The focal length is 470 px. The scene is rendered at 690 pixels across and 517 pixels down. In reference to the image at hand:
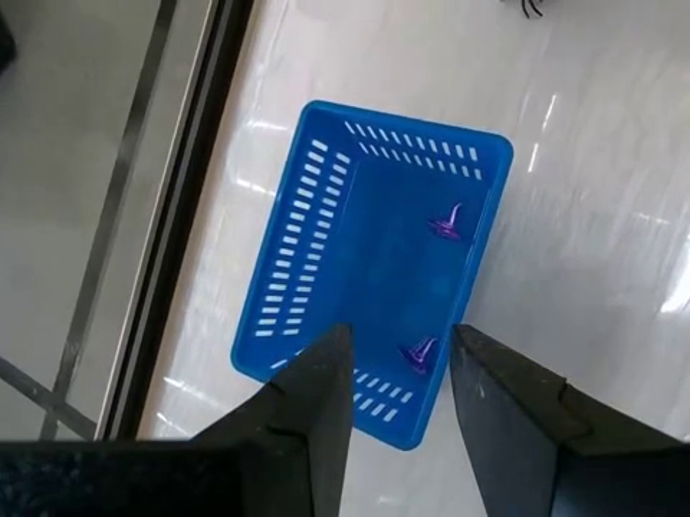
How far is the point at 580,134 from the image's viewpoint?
0.246 metres

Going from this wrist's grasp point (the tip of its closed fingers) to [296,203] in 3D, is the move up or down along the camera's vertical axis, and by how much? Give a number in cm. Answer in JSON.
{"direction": "up", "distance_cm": 5.1}

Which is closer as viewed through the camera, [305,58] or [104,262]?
[305,58]

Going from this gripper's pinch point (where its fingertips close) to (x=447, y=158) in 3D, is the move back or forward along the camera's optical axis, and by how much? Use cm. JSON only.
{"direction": "forward", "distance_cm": 13.9}

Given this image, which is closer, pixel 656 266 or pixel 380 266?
pixel 656 266

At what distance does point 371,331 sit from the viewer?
0.285 meters

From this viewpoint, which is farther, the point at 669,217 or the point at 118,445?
the point at 669,217

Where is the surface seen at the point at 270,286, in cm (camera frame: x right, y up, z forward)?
(-4.2, -1.6, 26.7)

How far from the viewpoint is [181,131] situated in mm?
345

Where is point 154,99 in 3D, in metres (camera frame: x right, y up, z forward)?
(-0.615, 0.514, 1.526)

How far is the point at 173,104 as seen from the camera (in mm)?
1490

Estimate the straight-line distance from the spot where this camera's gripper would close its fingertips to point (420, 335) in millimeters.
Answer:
169

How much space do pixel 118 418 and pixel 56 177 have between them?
5.405 ft

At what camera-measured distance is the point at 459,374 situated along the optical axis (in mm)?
95

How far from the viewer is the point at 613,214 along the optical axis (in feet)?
0.778

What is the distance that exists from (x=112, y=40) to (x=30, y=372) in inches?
47.44

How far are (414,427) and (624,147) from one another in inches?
7.05

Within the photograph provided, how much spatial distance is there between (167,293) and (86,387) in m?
1.467

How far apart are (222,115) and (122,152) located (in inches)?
55.34

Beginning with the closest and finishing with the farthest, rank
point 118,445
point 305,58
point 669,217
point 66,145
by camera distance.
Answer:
point 118,445 < point 669,217 < point 305,58 < point 66,145

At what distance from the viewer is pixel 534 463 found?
0.064 m

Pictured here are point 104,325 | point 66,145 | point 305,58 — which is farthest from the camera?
point 66,145

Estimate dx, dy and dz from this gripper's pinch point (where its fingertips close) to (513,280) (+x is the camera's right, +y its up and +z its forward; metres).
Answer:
(0.080, 0.008, 0.147)

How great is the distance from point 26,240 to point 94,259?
36.7 cm

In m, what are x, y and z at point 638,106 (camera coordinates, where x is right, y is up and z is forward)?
(0.152, 0.079, 0.235)

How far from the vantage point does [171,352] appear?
1.164ft

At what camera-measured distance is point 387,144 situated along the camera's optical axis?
0.260 meters
